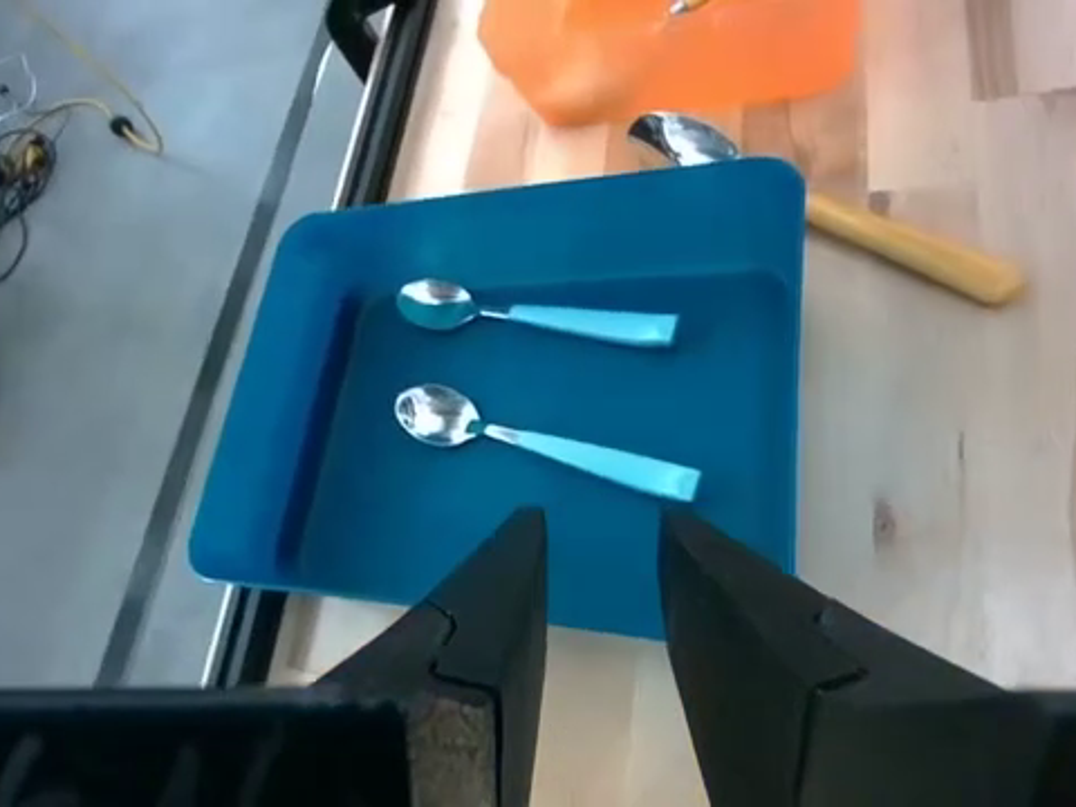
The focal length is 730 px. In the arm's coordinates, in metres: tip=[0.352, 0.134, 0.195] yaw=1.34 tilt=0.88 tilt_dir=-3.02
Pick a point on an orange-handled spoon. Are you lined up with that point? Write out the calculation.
Orange-handled spoon: at (935, 254)
Spot straight below the gripper: (769, 672)
Gap right in the picture ≈ 0.090 m
Gap up in the picture ≈ 0.159 m
Picture right, in the arm's axes = (cos(yaw), sin(yaw)) = (cos(1.34), sin(1.34)) = (0.229, 0.973)
Picture up, in the arm's axes = (-sin(yaw), cos(yaw)) = (-0.973, 0.229)
Move = gap right * picture right + gap up * picture up = 0.090 * (0.229, 0.973) + 0.159 * (-0.973, 0.229) = (-0.134, 0.124) m
Target = tip + move = (0.352, 0.134) + (-0.134, 0.124) = (0.218, 0.258) m
Distance to move = sqrt((-0.134)^2 + 0.124^2) = 0.183 m
Lined up (within 0.02 m)? 0.183 >= 0.02, so no
